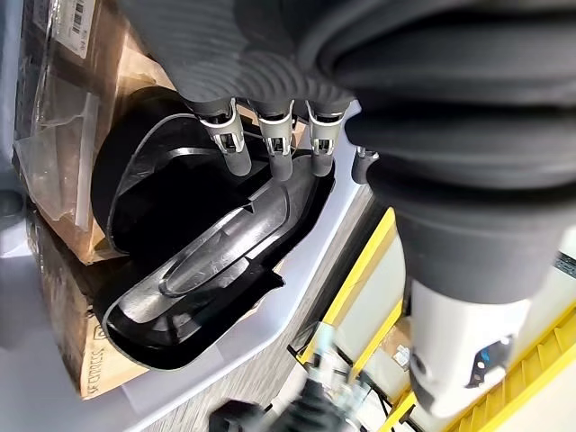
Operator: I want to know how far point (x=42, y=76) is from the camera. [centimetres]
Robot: approx. 29.9cm
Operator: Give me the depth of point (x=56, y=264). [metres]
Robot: approx. 0.353m
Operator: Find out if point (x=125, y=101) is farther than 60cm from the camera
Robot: nope
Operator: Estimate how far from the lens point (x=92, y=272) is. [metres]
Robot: approx. 0.327m
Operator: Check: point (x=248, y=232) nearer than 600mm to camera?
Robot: yep
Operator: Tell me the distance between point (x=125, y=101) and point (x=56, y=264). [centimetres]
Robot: approx. 24.0cm
